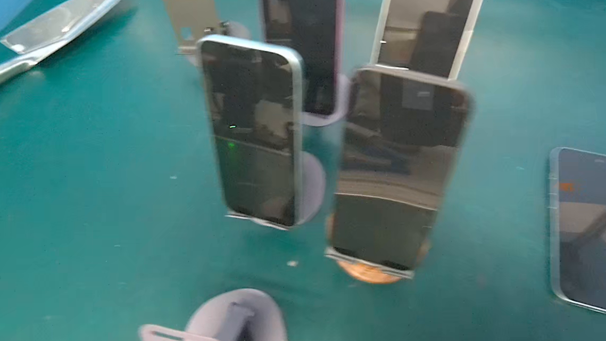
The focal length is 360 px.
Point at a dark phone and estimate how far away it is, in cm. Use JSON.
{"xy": [399, 169], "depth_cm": 22.9}
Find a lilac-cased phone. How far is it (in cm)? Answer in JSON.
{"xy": [299, 25], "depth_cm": 31.0}
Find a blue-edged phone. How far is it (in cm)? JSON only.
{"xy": [252, 129], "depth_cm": 25.9}
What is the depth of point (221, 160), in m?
0.285
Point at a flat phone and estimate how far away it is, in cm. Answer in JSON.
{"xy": [598, 235], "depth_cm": 32.5}
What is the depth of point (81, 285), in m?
0.322
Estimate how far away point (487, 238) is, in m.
0.333
